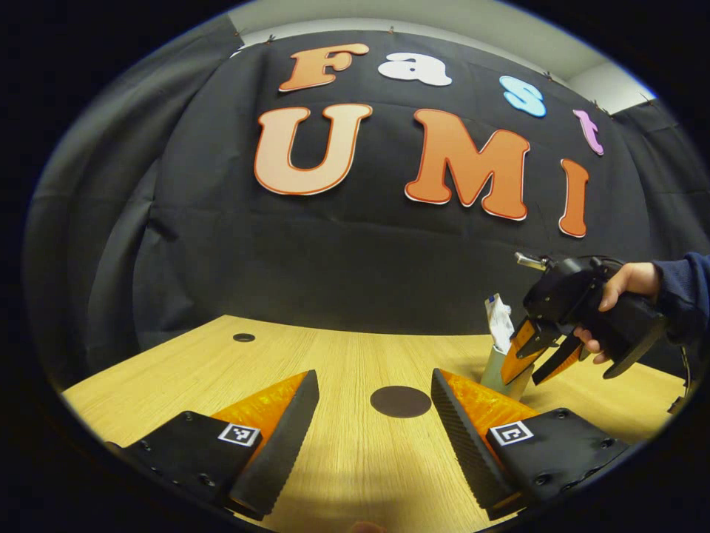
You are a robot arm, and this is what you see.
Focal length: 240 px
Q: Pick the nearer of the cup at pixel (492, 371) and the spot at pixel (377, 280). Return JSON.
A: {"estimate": "cup at pixel (492, 371)"}
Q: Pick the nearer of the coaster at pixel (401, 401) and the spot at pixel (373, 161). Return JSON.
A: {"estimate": "coaster at pixel (401, 401)"}
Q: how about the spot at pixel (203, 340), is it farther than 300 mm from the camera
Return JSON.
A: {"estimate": true}
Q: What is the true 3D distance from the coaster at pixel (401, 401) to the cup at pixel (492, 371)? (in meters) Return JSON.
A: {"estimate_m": 0.168}
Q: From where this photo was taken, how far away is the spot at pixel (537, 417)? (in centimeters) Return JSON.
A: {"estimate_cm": 5.5}
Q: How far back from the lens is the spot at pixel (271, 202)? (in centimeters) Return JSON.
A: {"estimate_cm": 60.1}
